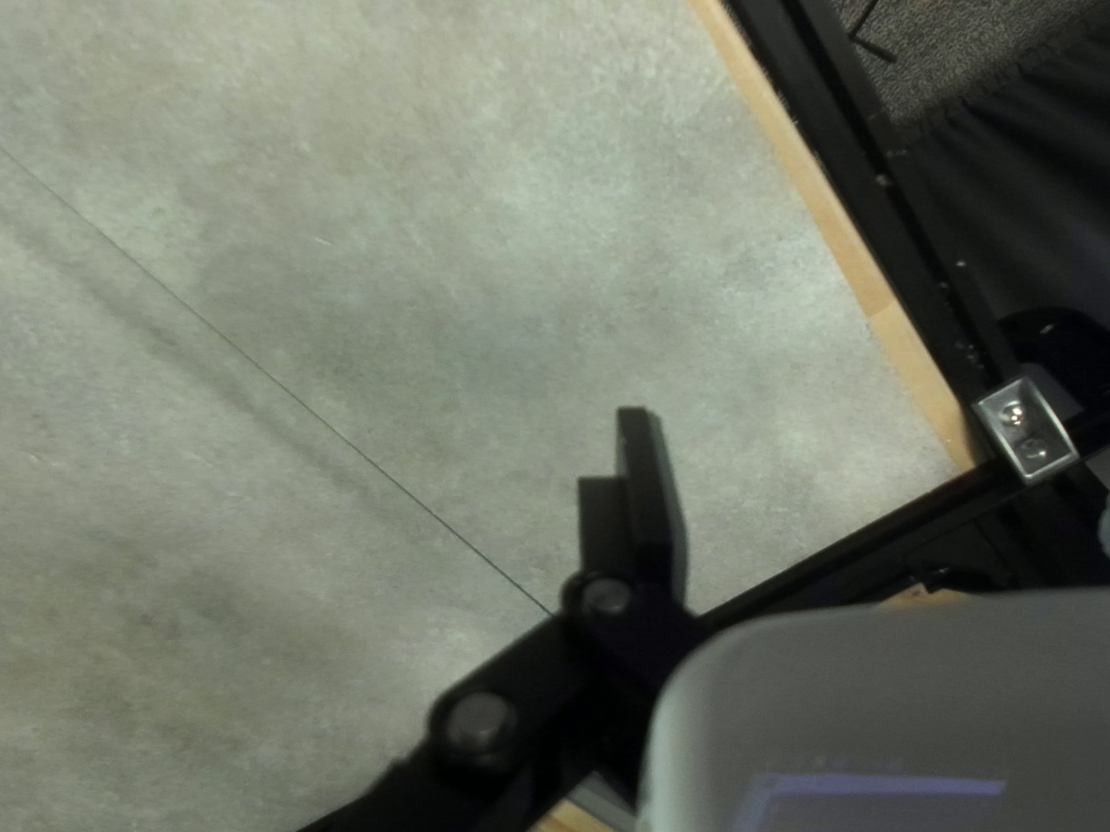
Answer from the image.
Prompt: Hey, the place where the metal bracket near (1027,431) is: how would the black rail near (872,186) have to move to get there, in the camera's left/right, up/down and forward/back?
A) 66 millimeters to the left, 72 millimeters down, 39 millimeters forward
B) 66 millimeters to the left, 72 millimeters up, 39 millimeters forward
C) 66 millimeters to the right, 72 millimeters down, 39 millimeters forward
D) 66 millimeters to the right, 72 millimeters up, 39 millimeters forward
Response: C) 66 millimeters to the right, 72 millimeters down, 39 millimeters forward

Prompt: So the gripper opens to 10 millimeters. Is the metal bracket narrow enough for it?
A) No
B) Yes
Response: A) No

